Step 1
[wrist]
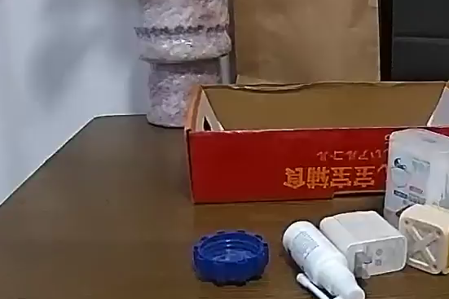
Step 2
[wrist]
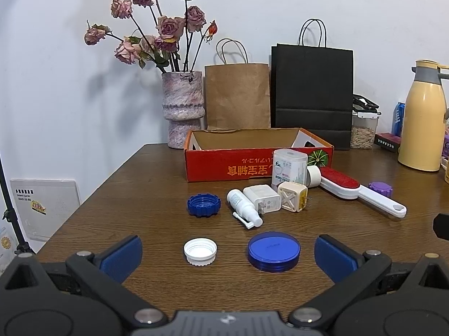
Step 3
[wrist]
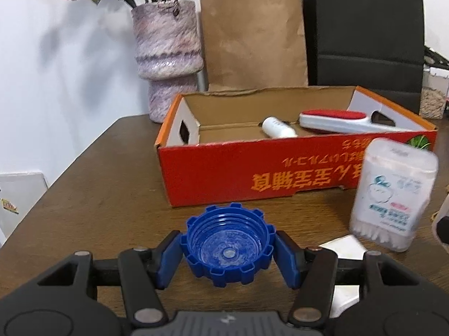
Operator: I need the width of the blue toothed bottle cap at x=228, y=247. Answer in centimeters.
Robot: Approx. 4.9 cm
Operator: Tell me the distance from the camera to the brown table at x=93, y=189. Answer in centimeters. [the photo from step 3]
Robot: Approx. 32.1 cm
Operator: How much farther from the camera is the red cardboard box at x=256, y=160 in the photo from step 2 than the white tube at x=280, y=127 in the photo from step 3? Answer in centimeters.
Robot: 17.9 cm
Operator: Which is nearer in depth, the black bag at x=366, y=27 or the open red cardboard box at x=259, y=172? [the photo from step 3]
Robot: The open red cardboard box
